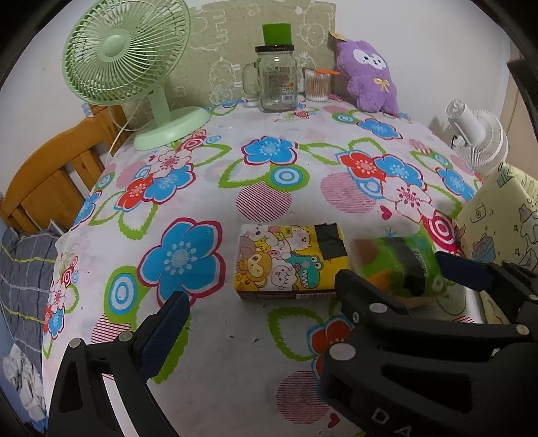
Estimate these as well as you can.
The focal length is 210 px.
Would the purple plush bunny need a longer hook than the yellow cartoon tissue pack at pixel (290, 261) to pull it in to the camera? Answer: Yes
Consider two claims. First: the purple plush bunny is farther from the lens than the yellow cartoon tissue pack. Second: the yellow cartoon tissue pack is farther from the lens than the purple plush bunny. Which one is correct, the first claim or the second claim? Answer: The first claim
Which side edge, right or left, could the purple plush bunny reach only after the longer sideways trip? Answer: Left
